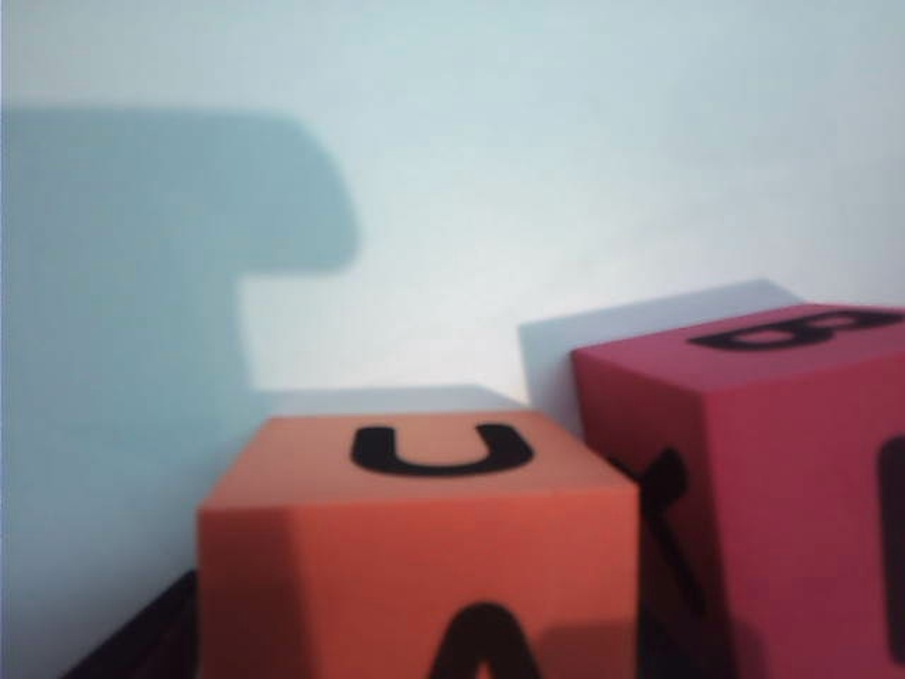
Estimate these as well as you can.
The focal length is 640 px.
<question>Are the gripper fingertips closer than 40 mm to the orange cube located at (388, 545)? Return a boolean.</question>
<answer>true</answer>
